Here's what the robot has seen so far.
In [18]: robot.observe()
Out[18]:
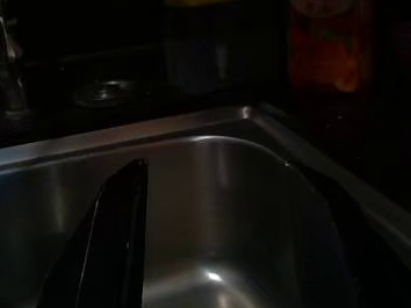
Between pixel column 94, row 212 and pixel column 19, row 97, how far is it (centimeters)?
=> about 44.5 cm
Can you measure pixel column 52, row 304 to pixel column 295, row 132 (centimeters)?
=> about 38.5 cm
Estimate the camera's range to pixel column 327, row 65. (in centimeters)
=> about 47.4 cm
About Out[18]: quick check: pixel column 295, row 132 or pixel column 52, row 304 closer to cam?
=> pixel column 52, row 304
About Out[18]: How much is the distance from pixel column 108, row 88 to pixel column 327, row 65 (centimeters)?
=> about 24.8 cm
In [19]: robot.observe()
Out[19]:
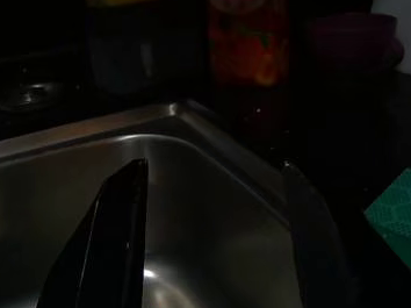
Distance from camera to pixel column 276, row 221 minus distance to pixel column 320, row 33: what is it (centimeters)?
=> about -10.6 cm
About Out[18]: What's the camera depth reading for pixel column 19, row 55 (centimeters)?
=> about 45.4 cm
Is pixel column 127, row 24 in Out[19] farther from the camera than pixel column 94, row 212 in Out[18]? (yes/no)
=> yes
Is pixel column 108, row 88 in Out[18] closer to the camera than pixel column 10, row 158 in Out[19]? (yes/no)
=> no
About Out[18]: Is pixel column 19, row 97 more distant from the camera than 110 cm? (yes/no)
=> no
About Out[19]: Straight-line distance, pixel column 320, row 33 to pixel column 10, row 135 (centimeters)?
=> about 32.9 cm
